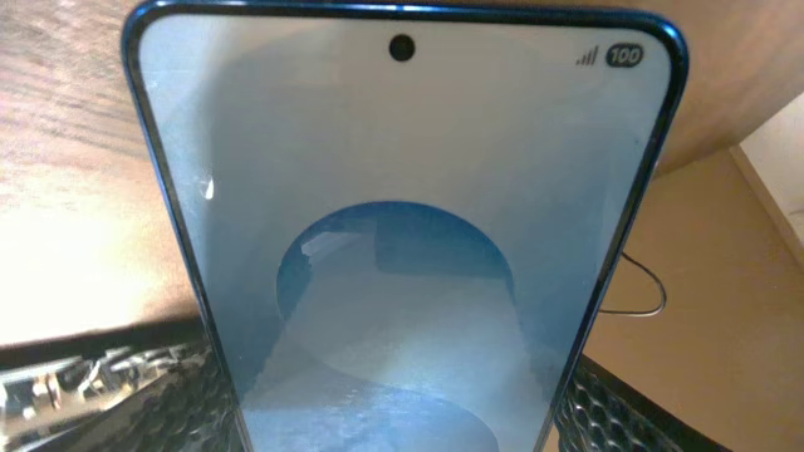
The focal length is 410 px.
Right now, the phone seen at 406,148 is 57 mm from the gripper tips.
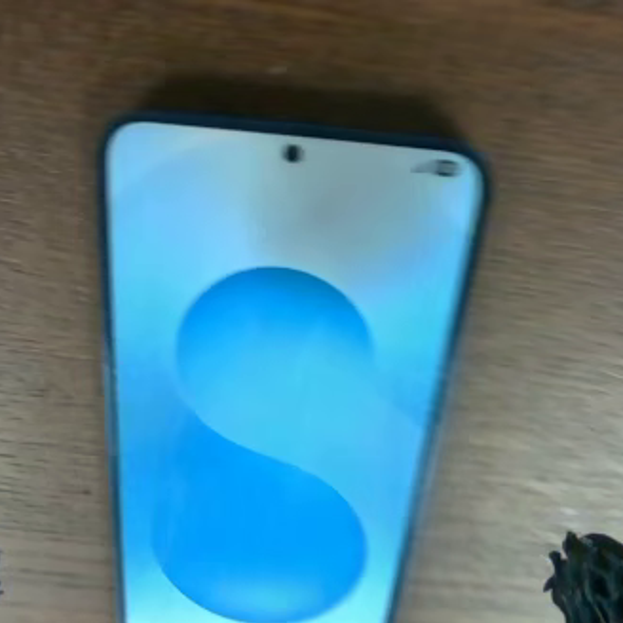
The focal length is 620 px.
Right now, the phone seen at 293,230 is 61 mm from the gripper tips.
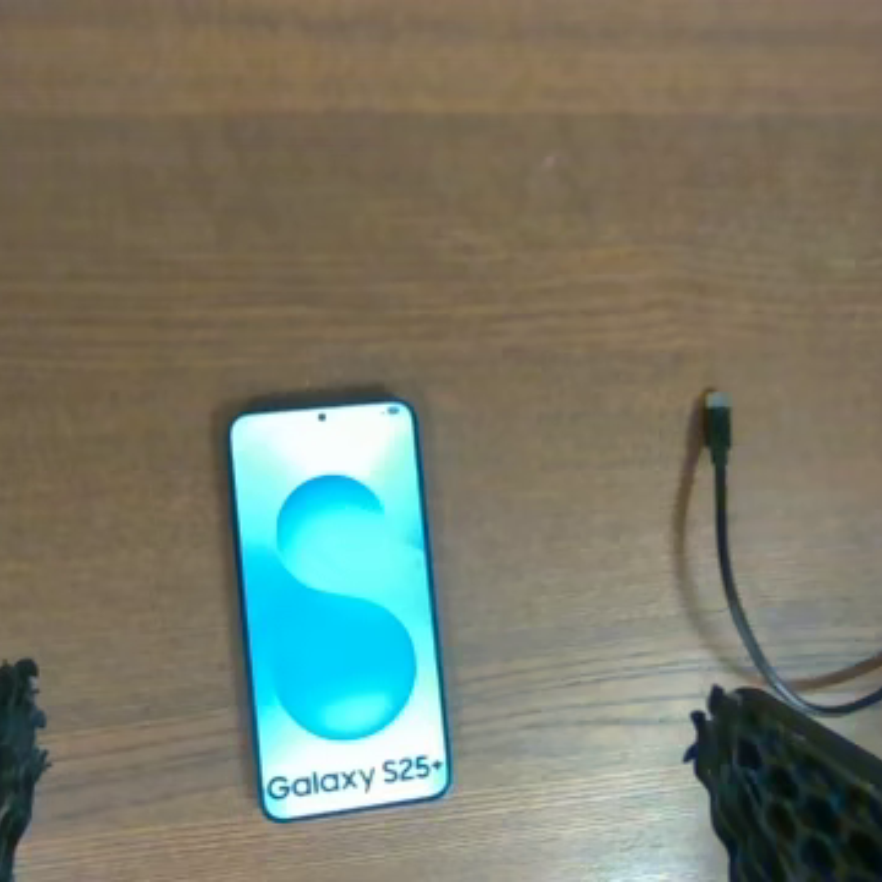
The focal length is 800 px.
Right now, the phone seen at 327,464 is 220 mm from the gripper tips.
